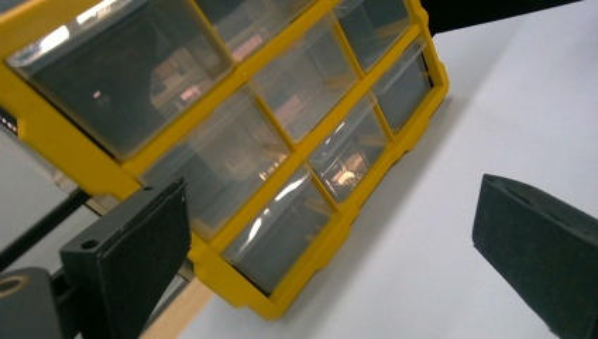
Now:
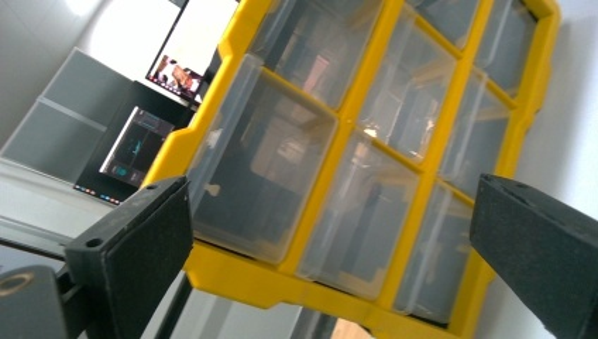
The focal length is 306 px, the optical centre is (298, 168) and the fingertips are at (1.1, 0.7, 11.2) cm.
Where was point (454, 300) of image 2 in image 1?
[282, 277]
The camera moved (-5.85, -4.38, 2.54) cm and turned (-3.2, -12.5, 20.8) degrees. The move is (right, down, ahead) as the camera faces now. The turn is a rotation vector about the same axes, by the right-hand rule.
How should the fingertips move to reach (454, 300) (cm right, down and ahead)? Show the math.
Match in image 1: (282, 277)
Lens distortion: small
Without the rotation = (282, 277) rotated by (3.2, 12.5, -20.8) degrees = (385, 247)
Shift in x = 385 − 454 = -69 px
Pixels from centre = 385 − 298 = 87 px
Depth = (focal length × move right − pixels from centre × move ahead) / shift = (306 × (-5.85) − 87 × 2.54) / (-69) = (-1790.1 − 220.98) / (-69) = -2011.08 / (-69) = 29.1 cm
Right of the camera ≈ 15.0 cm
Down from the camera ≈ 12.6 cm
Offset = (right, down, depth) − fingertips = (15.0, 12.6, 29.1) − (1.1, 0.7, 11.2) = (13.9, 11.9, 17.9) cm
If I closed now, would that point be between the fingertips? no
